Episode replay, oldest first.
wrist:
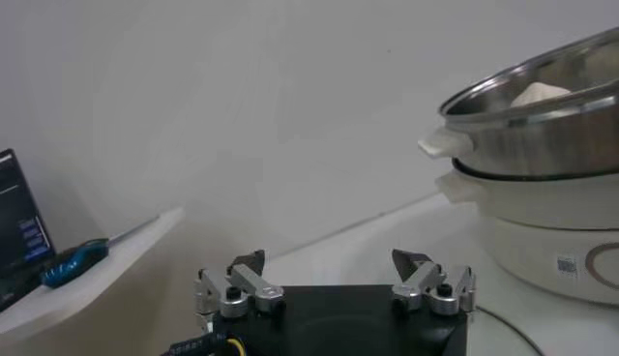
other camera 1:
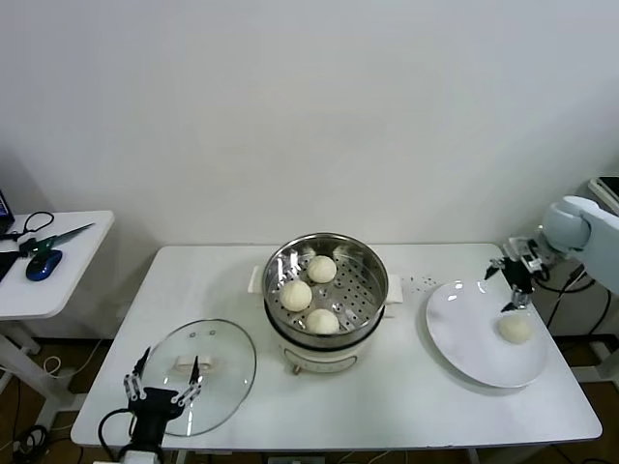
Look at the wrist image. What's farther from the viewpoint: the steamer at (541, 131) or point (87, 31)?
Point (87, 31) is the more distant one.

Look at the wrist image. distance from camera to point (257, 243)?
Roughly 0.747 m from the viewpoint.

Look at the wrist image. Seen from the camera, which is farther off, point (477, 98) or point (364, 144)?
Farther: point (364, 144)

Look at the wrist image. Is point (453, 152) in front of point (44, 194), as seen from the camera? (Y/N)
Y.

